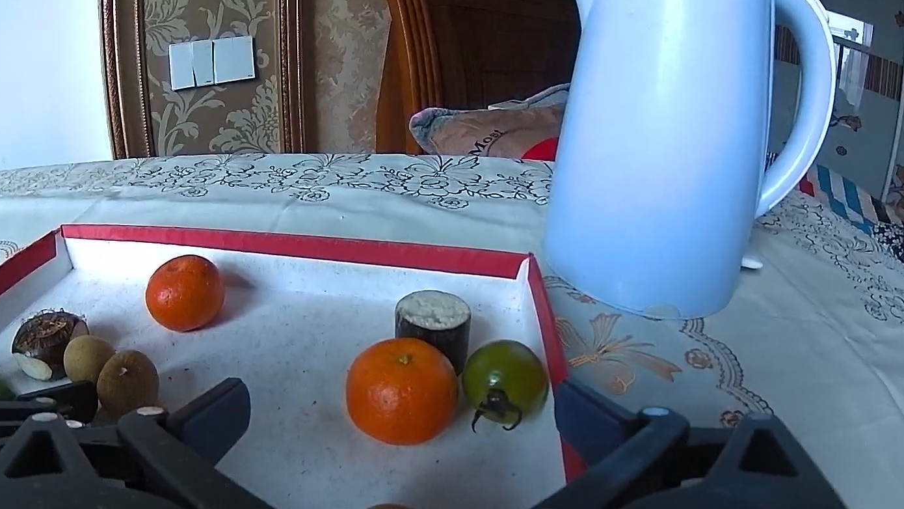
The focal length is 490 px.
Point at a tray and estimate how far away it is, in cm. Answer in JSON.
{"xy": [306, 303], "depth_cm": 26.7}
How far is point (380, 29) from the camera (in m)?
1.119
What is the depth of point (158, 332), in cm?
24.0
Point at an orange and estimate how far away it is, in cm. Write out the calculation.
Pixel: (400, 386)
Edge pixels: (345, 391), (457, 391)
Span in pixels = 457 - 345 = 112 px
True span: about 4.2 cm
Depth = focal length * true span / span in pixels = 490 * 4.2 / 112 = 18.4 cm
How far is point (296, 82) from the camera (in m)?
0.980
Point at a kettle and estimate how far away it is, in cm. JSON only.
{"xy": [661, 186], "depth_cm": 24.8}
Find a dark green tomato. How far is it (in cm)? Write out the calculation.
Pixel: (505, 383)
Edge pixels: (494, 341), (516, 425)
Span in pixels = sqrt((516 - 494)^2 + (425 - 341)^2) = 87 px
True span: about 3.5 cm
Depth = focal length * true span / span in pixels = 490 * 3.5 / 87 = 19.7 cm
